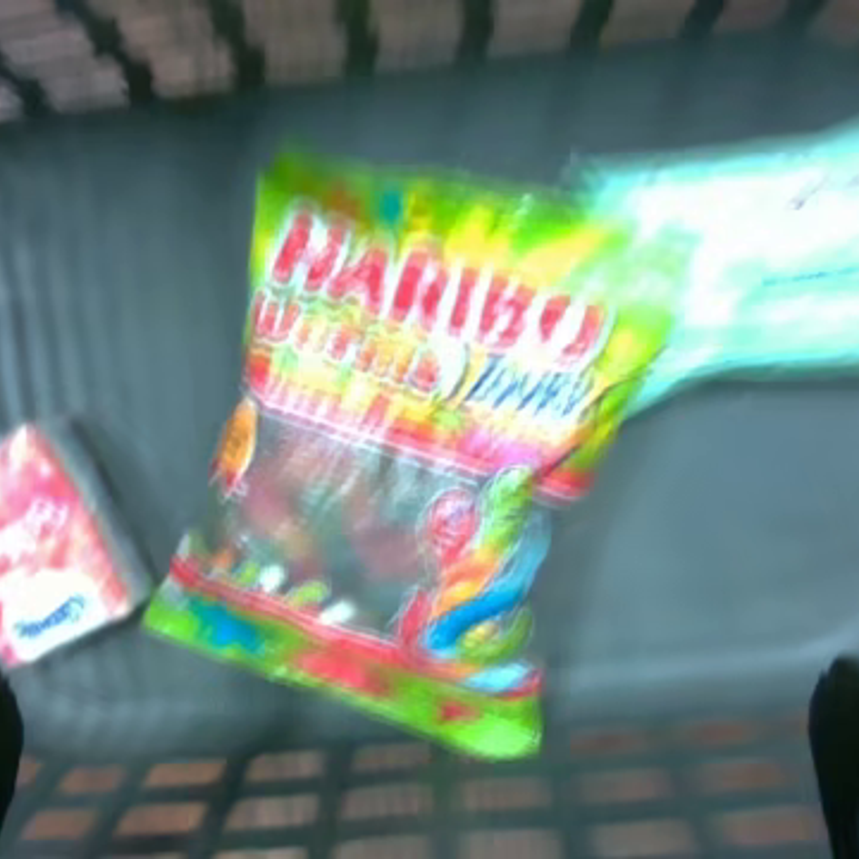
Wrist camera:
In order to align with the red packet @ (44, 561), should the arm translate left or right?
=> left
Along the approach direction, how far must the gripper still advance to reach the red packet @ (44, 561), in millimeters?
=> about 139 millimeters
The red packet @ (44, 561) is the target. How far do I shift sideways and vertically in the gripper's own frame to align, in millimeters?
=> left 124 millimeters and down 79 millimeters
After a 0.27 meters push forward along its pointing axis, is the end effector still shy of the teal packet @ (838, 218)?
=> nope
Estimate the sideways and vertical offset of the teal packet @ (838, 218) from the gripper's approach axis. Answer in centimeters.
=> right 13.1 centimeters and up 2.6 centimeters
